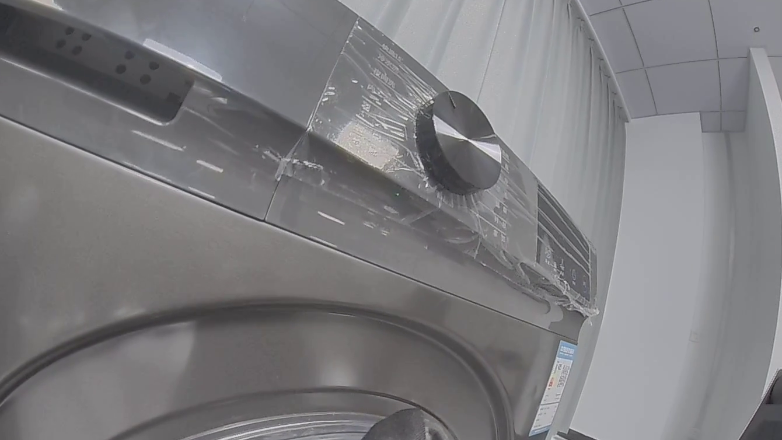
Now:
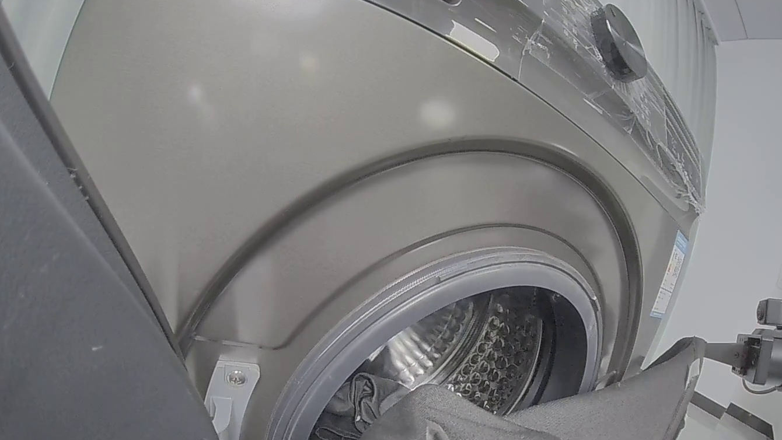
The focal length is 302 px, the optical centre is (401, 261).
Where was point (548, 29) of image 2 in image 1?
[318, 140]
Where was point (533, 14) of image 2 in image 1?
[290, 122]
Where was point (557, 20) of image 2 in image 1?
[352, 122]
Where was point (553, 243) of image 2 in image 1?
[359, 400]
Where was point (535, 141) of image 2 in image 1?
[298, 296]
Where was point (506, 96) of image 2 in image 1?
[243, 243]
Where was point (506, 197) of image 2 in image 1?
[269, 362]
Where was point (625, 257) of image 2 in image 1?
[480, 389]
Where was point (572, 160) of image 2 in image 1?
[369, 308]
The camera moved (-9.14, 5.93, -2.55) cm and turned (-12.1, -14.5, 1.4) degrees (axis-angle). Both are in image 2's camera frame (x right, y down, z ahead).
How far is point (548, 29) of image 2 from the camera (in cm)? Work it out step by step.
Same point in image 1: (318, 140)
Lens distortion: too large to triangulate
Estimated depth ≈ 13.7 cm
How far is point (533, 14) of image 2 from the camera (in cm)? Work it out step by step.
Same point in image 1: (290, 122)
Lens distortion: too large to triangulate
Estimated depth ≈ 13.0 cm
